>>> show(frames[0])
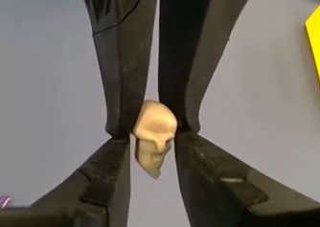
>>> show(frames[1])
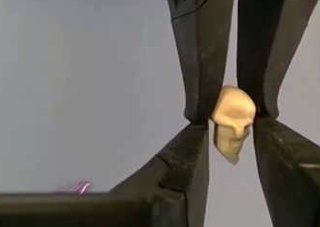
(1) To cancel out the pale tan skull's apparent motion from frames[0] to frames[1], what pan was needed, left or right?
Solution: right
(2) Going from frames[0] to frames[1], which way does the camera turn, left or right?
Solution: left
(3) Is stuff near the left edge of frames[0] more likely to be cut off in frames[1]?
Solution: no
